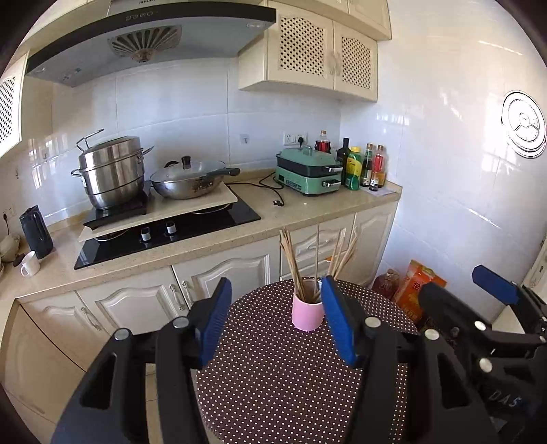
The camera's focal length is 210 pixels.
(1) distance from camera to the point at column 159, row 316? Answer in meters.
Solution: ~0.669 meters.
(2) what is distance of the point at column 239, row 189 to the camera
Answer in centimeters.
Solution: ~104.4 centimeters.
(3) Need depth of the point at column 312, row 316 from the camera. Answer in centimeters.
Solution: ~43.8 centimeters.
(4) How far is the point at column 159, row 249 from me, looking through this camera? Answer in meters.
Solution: ~0.603 meters.
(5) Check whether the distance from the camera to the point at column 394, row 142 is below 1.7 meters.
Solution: Yes.
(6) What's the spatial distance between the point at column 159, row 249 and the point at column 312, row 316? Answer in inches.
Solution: ~19.7 inches.
